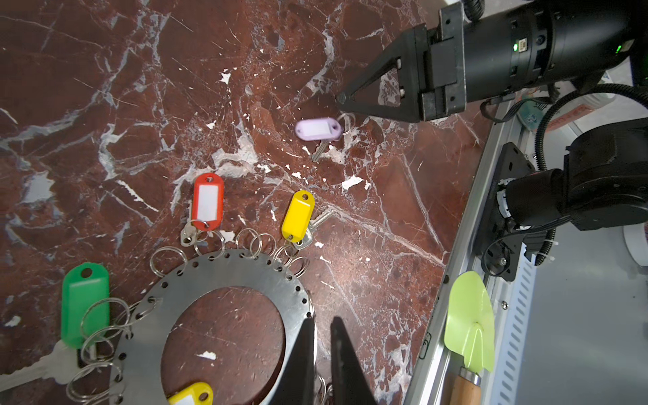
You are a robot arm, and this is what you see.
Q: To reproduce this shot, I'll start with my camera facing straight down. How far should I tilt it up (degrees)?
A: 25
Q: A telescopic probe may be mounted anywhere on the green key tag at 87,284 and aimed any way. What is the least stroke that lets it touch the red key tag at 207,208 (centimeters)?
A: 5.9
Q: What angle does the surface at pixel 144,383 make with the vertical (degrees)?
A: 82
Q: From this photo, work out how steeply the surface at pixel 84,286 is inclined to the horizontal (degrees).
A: 10
